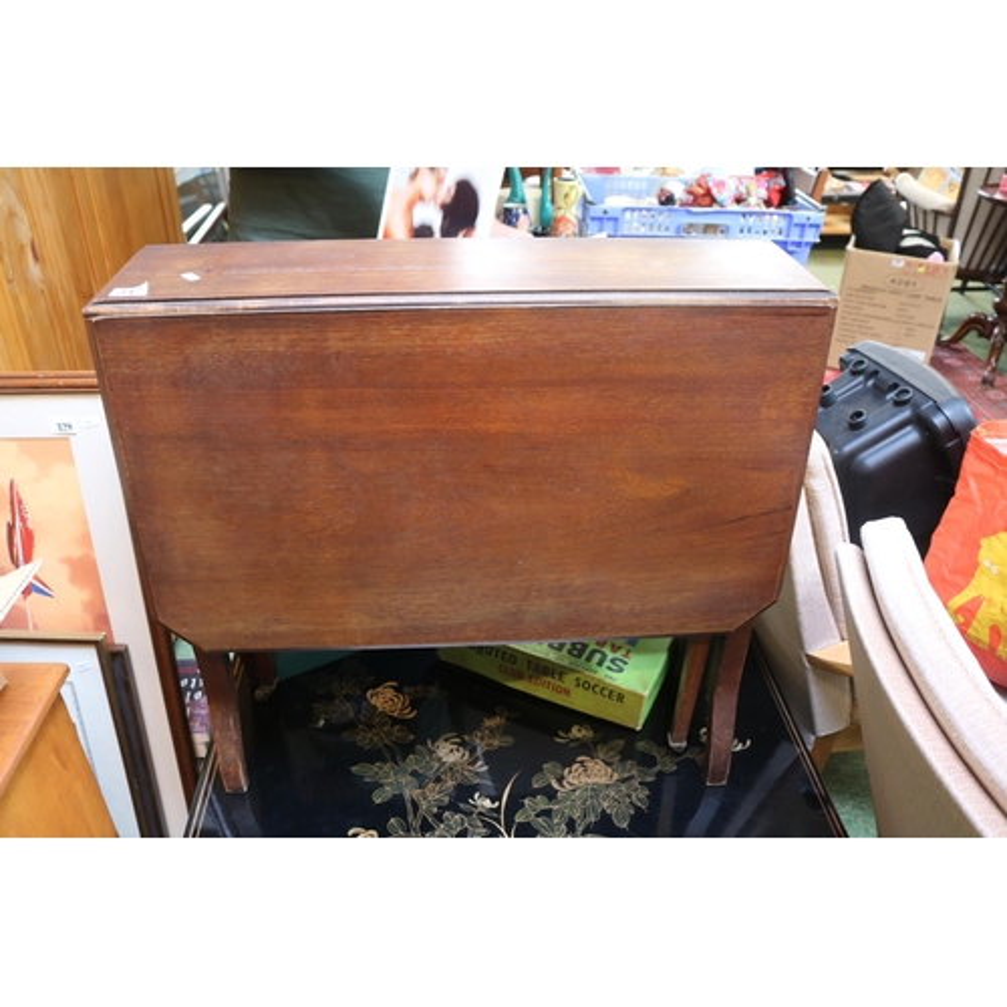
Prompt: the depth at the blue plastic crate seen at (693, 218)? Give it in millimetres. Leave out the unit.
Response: 2948

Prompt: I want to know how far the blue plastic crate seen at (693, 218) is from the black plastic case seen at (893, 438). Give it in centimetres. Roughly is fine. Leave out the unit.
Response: 104

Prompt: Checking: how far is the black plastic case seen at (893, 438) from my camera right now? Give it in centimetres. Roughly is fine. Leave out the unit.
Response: 207

